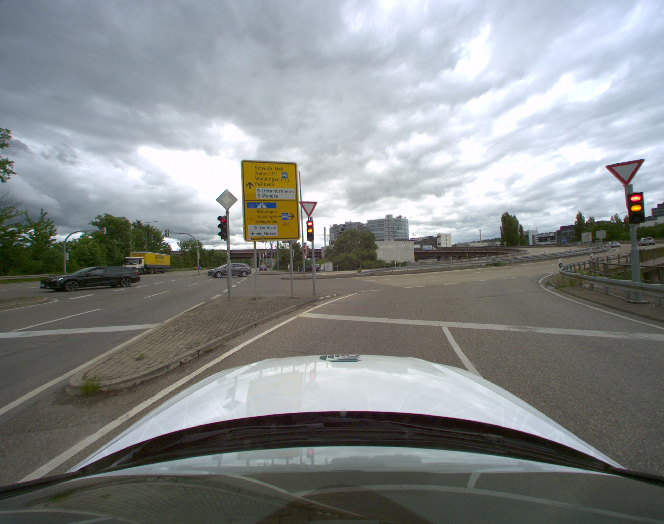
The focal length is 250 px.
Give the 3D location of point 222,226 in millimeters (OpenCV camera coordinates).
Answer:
(-4375, -1306, 9541)

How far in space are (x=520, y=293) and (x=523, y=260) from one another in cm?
3014

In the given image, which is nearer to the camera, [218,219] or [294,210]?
[218,219]

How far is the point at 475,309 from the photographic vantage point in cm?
737

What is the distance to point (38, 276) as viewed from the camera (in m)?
27.0

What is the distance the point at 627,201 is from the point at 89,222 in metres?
59.2

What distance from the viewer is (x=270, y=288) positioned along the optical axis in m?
15.8

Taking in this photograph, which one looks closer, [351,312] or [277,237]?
[351,312]

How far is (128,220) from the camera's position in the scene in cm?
4343

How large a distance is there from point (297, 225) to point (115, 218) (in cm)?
4754

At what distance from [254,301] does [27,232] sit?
34921 millimetres

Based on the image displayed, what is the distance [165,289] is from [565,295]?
2053 cm

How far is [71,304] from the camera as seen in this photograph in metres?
10.1

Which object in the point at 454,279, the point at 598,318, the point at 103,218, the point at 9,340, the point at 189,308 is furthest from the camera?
the point at 103,218

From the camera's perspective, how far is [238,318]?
6.23 m

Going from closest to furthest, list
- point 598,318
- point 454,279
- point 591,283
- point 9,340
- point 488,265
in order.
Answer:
point 9,340 → point 598,318 → point 591,283 → point 454,279 → point 488,265

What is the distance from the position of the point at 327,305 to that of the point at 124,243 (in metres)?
52.9

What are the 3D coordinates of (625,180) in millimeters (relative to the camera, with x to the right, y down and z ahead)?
(8999, -2464, 7734)

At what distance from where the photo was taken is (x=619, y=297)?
26.9ft

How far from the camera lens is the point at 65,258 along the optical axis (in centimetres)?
3177

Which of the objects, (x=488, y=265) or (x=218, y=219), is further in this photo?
(x=488, y=265)

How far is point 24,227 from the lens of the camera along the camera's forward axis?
28.2 meters

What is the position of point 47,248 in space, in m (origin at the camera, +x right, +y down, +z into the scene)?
(-35.74, -1.49, 30.73)
